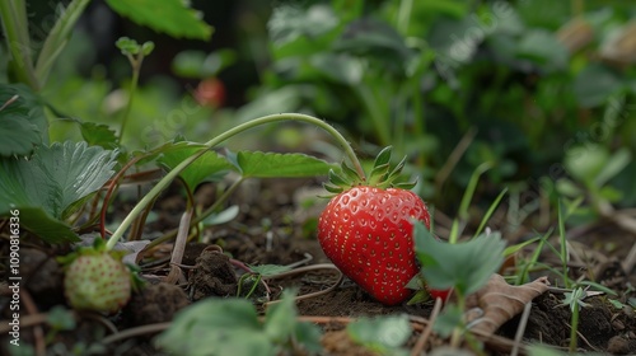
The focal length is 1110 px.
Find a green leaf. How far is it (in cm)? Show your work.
Position in the image: (280, 165)
Opposite edges: (238, 163), (331, 167)
Size in pixels = √((331 - 238)² + (167 - 163)²) = 93 px
Actual size ≈ 3.0 cm
Depth = focal length · actual size / size in pixels = 1110 · 3.0 / 93 = 35.8 cm
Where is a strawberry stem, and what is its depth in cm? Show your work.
Position in the image: (223, 139)
Opposite edges: (106, 246), (327, 123)
Size in pixels = √((327 - 106)² + (246 - 123)²) = 253 px
Actual size ≈ 7.2 cm
Depth = focal length · actual size / size in pixels = 1110 · 7.2 / 253 = 31.6 cm
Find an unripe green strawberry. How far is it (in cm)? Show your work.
Position in the image: (97, 282)
Opposite edges: (66, 271), (130, 293)
Size in pixels = √((130 - 66)² + (293 - 271)²) = 68 px
Actual size ≈ 1.7 cm
Depth = focal length · actual size / size in pixels = 1110 · 1.7 / 68 = 27.8 cm
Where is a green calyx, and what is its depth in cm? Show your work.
Position in the image: (374, 176)
Opposite edges: (323, 184), (403, 168)
Size in pixels = √((403 - 323)² + (184 - 168)²) = 82 px
Actual size ≈ 2.5 cm
Depth = focal length · actual size / size in pixels = 1110 · 2.5 / 82 = 33.8 cm
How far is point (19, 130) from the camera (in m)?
0.319
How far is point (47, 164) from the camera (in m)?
0.337
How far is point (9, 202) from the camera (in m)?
0.306
